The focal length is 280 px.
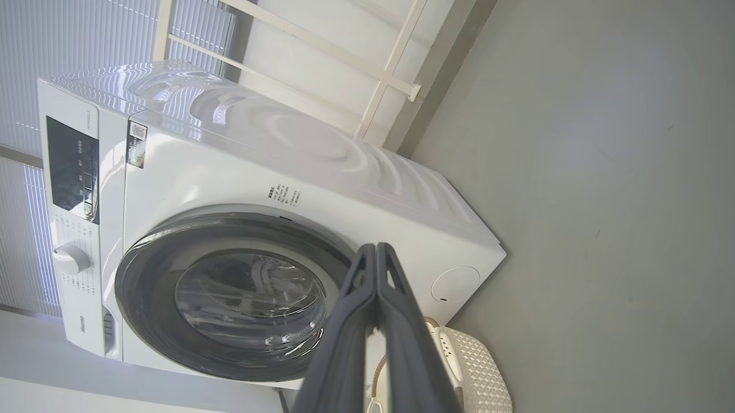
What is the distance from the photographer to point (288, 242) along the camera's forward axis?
37.8cm

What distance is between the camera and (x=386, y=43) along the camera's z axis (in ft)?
3.203

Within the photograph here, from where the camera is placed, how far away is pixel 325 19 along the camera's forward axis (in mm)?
926

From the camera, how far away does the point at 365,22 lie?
938mm

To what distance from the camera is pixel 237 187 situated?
383 mm
